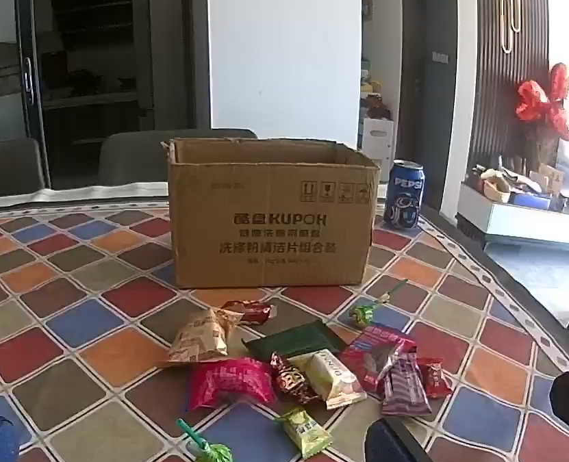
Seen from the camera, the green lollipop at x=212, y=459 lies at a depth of 23.6 cm.
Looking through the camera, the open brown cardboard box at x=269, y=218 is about 45.3 cm away.
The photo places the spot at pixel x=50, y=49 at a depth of 309.3 cm.
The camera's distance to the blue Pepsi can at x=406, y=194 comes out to 68.9 cm.
